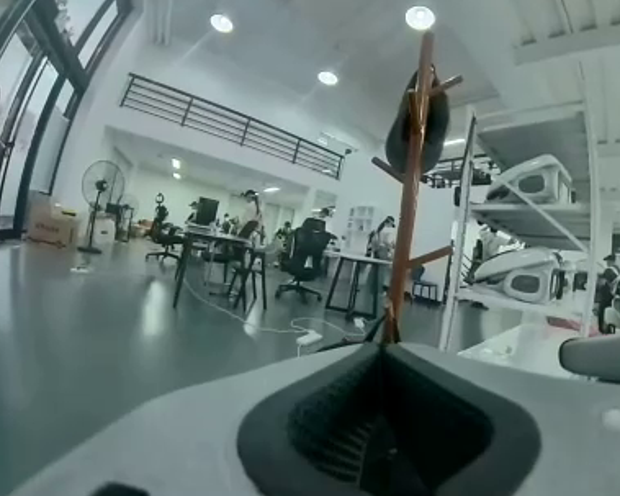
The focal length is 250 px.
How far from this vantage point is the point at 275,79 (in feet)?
18.553

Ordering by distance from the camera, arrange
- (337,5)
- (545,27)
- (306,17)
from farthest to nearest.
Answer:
(306,17), (337,5), (545,27)

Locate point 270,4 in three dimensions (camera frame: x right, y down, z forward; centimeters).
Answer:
(-107.5, -453.2, 352.7)

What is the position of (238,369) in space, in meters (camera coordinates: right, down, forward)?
(-0.490, 0.783, 1.585)

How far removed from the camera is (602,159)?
1.622 metres

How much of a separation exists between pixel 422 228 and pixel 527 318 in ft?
9.536

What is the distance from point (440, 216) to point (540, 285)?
4150 mm

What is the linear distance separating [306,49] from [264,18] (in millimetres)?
1170

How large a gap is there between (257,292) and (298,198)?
343.2 cm

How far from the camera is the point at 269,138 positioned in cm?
578.1

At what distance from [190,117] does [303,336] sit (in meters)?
5.326

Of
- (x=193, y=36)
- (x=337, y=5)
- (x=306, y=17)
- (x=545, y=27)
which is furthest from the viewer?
(x=193, y=36)

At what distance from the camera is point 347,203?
6277 mm

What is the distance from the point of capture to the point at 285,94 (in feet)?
19.441

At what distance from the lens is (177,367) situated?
1488 mm

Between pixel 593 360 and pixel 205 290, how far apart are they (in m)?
3.481

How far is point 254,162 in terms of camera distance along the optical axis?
18.720 ft

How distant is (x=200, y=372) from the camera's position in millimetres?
1486

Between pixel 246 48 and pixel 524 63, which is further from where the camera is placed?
pixel 246 48

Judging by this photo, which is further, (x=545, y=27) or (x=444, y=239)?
(x=444, y=239)

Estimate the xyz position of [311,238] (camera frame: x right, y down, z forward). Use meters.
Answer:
(0.017, -0.128, 3.281)

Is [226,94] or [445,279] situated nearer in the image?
[445,279]

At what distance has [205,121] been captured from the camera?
5185 mm
